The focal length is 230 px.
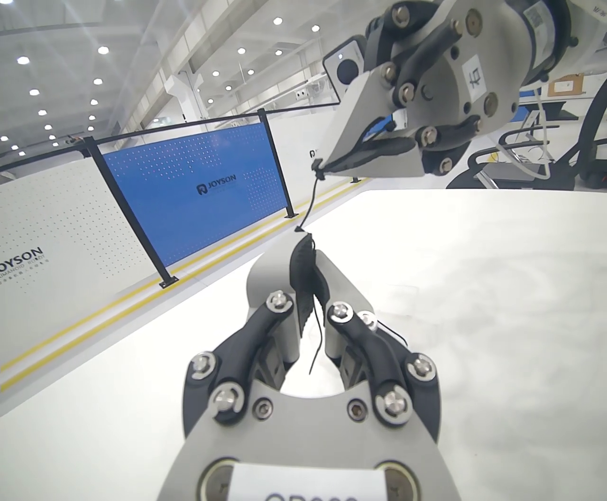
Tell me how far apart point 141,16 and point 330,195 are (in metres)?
4.27

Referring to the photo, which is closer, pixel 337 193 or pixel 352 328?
pixel 352 328

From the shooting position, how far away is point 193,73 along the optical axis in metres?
4.64

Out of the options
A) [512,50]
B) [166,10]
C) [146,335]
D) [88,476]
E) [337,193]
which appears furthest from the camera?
[166,10]

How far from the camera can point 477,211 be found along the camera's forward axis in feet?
1.46

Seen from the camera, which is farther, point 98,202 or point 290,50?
point 290,50

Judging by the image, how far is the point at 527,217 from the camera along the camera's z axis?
0.38m

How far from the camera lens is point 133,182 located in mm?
1584

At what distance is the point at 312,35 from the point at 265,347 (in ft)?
20.17

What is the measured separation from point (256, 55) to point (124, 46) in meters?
2.38

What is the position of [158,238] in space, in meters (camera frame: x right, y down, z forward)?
(-1.199, -0.098, 1.785)

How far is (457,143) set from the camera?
0.11m

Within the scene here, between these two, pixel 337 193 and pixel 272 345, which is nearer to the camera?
pixel 272 345

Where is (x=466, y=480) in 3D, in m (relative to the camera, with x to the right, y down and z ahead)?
(0.104, 0.151, 0.132)

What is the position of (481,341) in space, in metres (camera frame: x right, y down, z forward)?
(0.170, 0.089, 0.214)

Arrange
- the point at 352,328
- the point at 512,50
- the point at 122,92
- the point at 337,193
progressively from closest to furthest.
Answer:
1. the point at 352,328
2. the point at 512,50
3. the point at 337,193
4. the point at 122,92

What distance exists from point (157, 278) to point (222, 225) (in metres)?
0.72

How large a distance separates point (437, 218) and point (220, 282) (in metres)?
0.46

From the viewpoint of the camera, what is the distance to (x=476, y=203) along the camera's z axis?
474 millimetres

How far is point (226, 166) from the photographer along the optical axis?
6.790 feet

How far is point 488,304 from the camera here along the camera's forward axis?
9.80 inches

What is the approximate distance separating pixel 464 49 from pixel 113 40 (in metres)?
5.66

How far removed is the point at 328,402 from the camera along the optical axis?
0.197 feet
